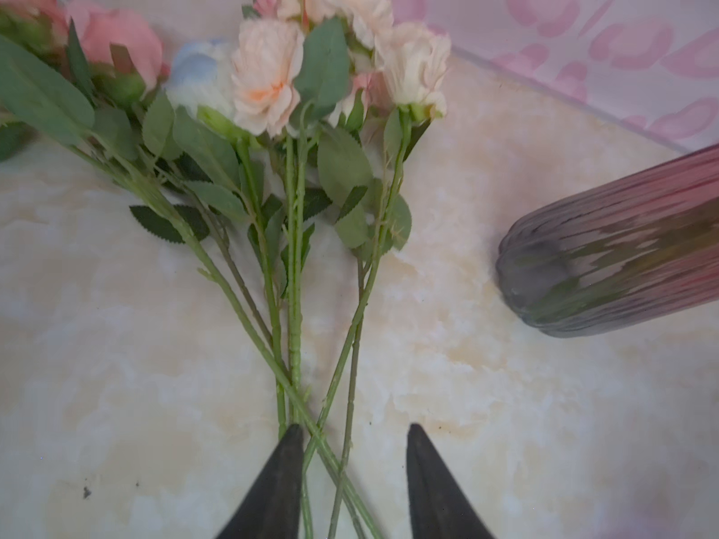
does the surface at (70, 416) sit further than 80 mm away from the lens
Format: JSON Answer: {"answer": true}
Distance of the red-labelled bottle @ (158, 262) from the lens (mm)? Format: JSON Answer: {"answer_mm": null}
Depth estimate for the surface at (79, 158), please. (in mm) Format: JSON Answer: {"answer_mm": 213}
Can you see a red vase? Format: JSON Answer: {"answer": true}
Give the pixel coordinates of any flowers. Format: JSON Answer: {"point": [264, 79]}
